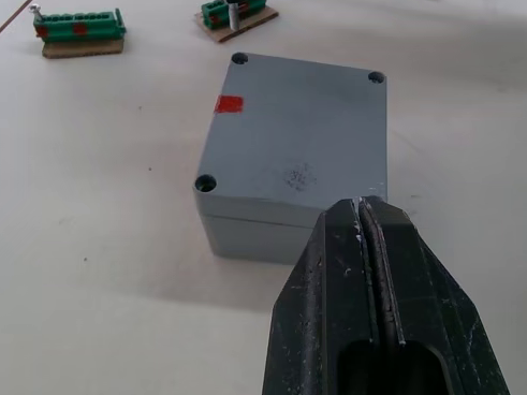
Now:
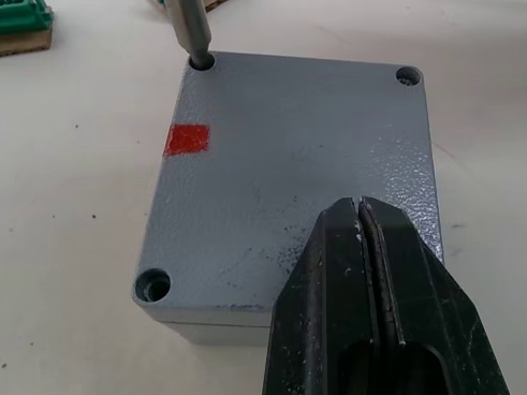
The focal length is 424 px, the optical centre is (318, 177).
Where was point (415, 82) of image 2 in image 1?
[381, 81]
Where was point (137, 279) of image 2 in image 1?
[196, 180]
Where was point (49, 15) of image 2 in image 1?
[124, 29]
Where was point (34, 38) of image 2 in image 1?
[112, 44]
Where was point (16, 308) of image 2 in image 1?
[94, 225]
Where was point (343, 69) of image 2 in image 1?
[335, 71]
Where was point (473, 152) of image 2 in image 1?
[432, 146]
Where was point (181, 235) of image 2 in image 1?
[227, 157]
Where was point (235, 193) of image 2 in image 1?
[260, 136]
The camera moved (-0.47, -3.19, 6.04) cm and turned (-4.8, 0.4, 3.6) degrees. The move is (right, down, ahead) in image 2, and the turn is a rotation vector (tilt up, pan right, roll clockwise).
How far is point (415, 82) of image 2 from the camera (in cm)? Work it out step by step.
Same point in image 1: (381, 81)
Lens distortion: small
Corrected for the turn = (381, 81) rotated by (4.8, -0.4, -3.6) degrees = (372, 39)
Parallax in x = 372 - 415 = -43 px
Pixels from centre = 372 - 318 = 54 px
Depth = (focal length * move right - pixels from centre * move ahead) / parallax = (424 * (-0.47) - 54 * 6.04) / (-43) = (-199.28 - 326.16) / (-43) = -525.44 / (-43) = 12.2 cm
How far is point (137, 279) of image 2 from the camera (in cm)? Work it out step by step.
Same point in image 1: (196, 180)
Lens distortion: small
Corrected for the turn = (196, 180) rotated by (4.8, -0.4, -3.6) degrees = (192, 152)
Parallax in y = 152 - 279 = -127 px
Pixels from centre = 152 - 177 = -25 px
Depth = (focal length * move down - pixels from centre * move ahead) / parallax = (424 * (-3.19) - (-25) * 6.04) / (-127) = (-1352.56 - (-151)) / (-127) = -1201.56 / (-127) = 9.5 cm
